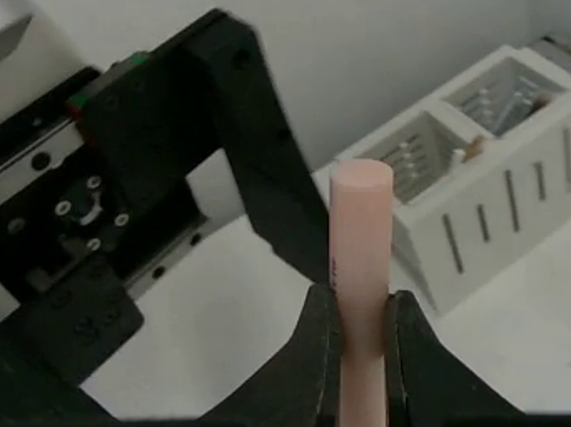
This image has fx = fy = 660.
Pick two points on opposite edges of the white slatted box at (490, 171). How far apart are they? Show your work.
Real size ≈ 16.3 cm
Edge pixels: (435, 90), (538, 242)
Size in the image = √((538 − 435)² + (242 − 90)²) = 184 px
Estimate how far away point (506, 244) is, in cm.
57.0
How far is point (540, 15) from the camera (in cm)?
86.4
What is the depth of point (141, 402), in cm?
59.9
